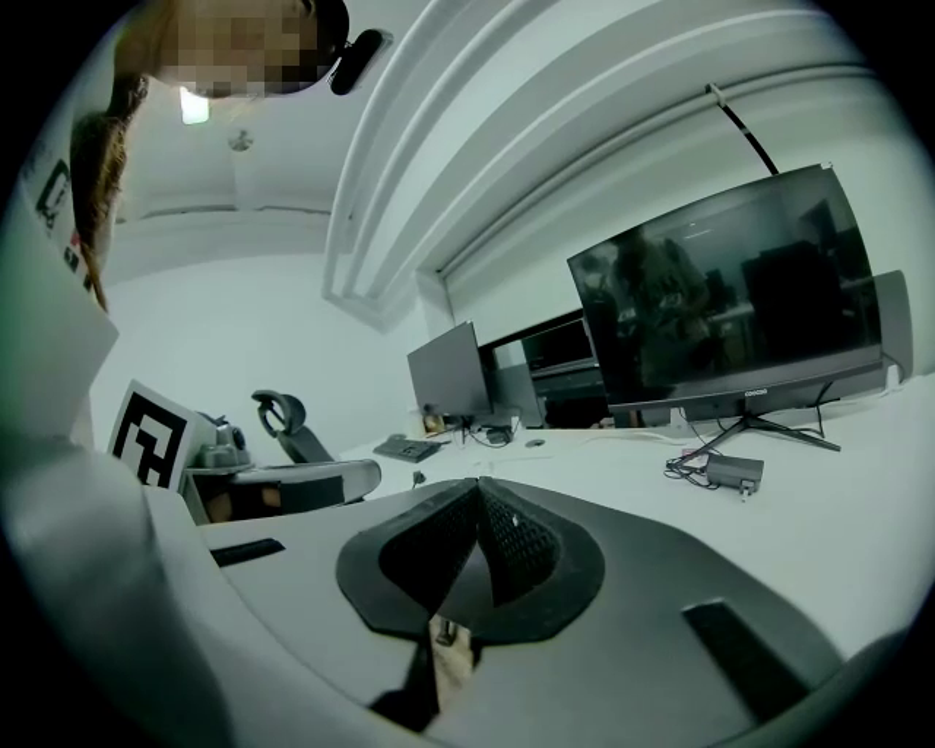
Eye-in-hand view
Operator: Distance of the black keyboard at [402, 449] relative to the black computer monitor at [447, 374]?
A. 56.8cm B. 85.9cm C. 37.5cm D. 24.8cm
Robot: C
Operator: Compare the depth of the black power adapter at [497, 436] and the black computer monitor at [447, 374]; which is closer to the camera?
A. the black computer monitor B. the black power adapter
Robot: B
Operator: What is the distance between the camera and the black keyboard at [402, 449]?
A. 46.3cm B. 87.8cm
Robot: B
